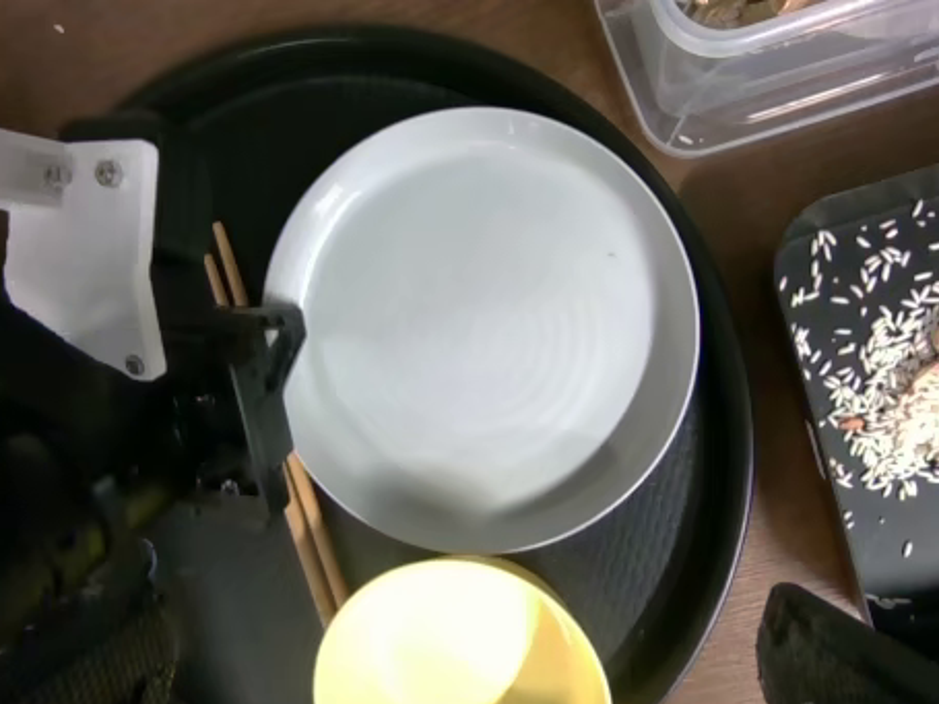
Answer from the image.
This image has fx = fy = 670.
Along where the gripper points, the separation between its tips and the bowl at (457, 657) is 0.149 m.
